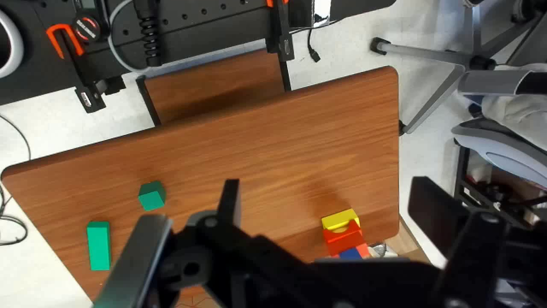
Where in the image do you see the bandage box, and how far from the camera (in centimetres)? no bandage box visible
Any teal cube in view? Return a boolean. true
